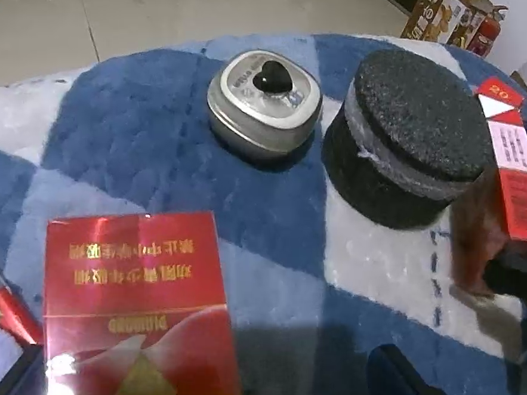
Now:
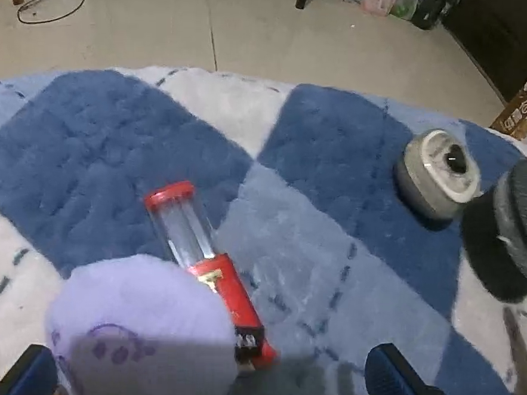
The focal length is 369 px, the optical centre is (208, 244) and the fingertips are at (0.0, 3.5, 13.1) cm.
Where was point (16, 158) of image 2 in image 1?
out of view
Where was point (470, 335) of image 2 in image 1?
[360, 287]
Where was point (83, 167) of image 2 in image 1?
out of view
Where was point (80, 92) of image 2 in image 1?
out of view
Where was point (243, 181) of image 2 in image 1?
[27, 195]
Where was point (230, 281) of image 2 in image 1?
[14, 314]
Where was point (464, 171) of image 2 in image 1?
[290, 88]
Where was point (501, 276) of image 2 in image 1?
[385, 201]
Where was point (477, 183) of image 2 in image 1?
[317, 97]
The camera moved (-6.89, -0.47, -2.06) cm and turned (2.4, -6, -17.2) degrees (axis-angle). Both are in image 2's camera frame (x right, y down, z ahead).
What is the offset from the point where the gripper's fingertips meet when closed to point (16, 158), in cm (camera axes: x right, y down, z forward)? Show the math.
Same point in image 1: out of view, so can't triangulate
Depth ≈ 15.6 cm
Right of the camera ≈ -9.2 cm
Down from the camera ≈ -4.1 cm
From the fingertips = (right, down, depth) - fingertips = (-9.2, -4.1, 15.6) - (0.0, 3.5, 13.1) = (-9.2, -7.6, 2.5) cm
Between the fingers? no
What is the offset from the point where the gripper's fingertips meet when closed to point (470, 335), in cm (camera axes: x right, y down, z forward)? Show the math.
Same point in image 1: (360, 287)
Lens distortion: too large to triangulate
Depth ≈ 15.1 cm
Right of the camera ≈ 13.6 cm
Down from the camera ≈ 4.7 cm
From the fingertips = (right, down, depth) - fingertips = (13.6, 4.7, 15.1) - (0.0, 3.5, 13.1) = (13.6, 1.2, 2.0) cm
Between the fingers? no
